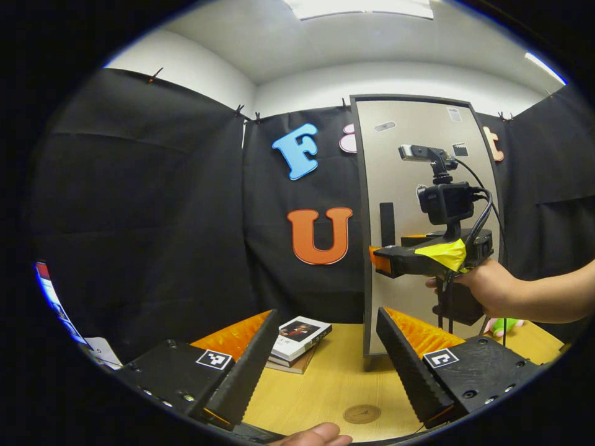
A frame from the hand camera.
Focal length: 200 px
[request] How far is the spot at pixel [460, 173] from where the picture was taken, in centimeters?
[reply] About 32.9 centimeters.
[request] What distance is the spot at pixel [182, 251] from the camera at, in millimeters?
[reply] Somewhere near 708 millimeters.
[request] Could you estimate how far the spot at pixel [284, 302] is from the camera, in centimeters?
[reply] I'd say 92.8 centimeters.
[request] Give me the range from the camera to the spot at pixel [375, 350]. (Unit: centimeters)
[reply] Somewhere near 38.3 centimeters.
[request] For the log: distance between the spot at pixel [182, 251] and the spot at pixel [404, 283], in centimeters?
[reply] Roughly 78.3 centimeters.
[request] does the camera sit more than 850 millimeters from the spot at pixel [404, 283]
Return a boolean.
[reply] False
